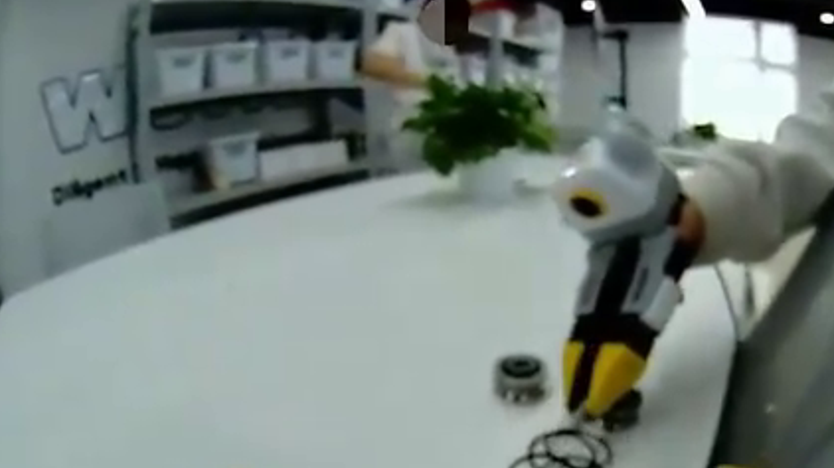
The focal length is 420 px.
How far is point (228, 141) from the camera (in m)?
1.955
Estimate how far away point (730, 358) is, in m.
0.338
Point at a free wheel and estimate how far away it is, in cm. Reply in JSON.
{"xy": [524, 380], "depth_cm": 29.8}
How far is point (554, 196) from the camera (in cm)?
28.4
